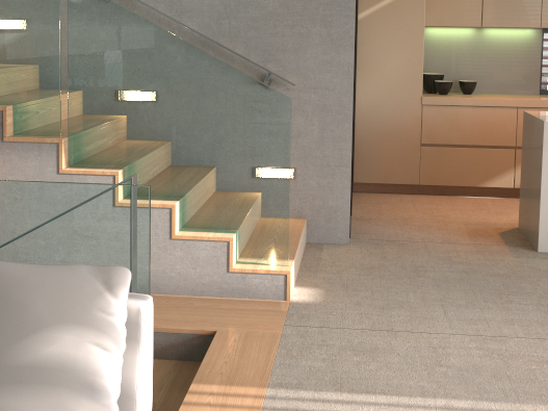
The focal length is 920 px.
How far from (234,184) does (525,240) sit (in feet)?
8.52

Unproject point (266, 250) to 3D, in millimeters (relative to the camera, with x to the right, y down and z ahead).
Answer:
(-42, 247, 5185)

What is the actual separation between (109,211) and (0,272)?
0.63 metres

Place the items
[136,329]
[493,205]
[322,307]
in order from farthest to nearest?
[493,205]
[322,307]
[136,329]

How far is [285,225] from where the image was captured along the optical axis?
5.15 metres

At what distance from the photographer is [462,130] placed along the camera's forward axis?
8.29 metres

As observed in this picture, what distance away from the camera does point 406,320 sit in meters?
4.84

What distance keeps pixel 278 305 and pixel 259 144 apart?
884 millimetres

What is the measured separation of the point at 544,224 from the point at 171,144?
2742 mm

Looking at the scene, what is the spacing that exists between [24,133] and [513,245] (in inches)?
136

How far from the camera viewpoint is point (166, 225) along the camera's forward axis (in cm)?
512

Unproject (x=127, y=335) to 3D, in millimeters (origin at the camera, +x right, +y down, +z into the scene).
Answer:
(-396, 348, 2509)

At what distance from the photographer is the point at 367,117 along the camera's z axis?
8340 millimetres

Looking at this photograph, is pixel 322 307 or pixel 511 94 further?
pixel 511 94

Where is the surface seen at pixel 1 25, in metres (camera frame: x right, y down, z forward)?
(-1.54, -1.01, 5.09)

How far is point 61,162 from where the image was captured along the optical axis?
5113 millimetres

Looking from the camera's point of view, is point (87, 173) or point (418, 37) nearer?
point (87, 173)

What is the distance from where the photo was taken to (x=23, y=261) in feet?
10.1

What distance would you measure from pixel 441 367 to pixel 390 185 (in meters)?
4.41

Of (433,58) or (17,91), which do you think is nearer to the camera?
(17,91)

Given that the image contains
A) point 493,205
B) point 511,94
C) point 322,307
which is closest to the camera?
point 322,307

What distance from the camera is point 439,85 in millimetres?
8487

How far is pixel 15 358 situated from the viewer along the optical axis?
92.7 inches
